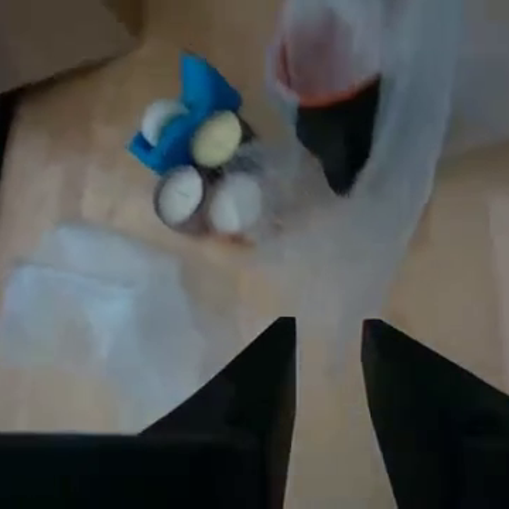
Would turning the camera left reduce the error in centring the wrap strip at pixel column 331, row 314?
no
After a quarter turn clockwise of the image, which of the wrap strip at pixel column 331, row 314 or the mug at pixel column 321, row 71 lies closer to the left edge?
the wrap strip
